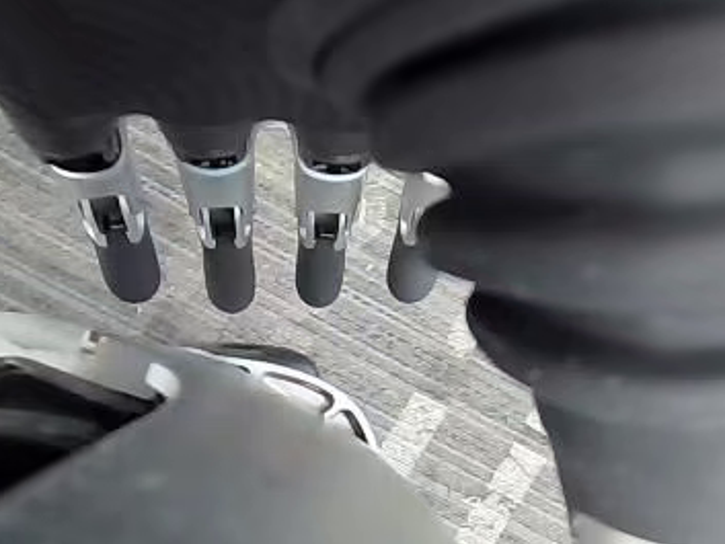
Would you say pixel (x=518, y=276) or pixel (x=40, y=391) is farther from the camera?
pixel (x=40, y=391)
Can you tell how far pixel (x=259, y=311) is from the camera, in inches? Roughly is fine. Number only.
26
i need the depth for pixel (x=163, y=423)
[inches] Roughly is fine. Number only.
4
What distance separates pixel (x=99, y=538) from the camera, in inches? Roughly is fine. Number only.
3
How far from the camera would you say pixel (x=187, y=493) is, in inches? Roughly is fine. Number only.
3
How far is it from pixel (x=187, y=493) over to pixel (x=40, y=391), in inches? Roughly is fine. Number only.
2
